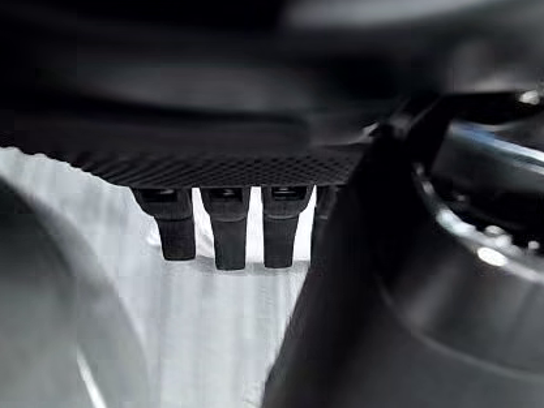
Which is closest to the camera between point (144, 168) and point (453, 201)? Point (453, 201).
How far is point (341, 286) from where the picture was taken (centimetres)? About 6.9 cm.
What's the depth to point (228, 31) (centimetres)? About 5.4 cm.
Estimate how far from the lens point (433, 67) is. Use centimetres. About 5.8 cm.
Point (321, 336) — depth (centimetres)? About 7.2 cm.
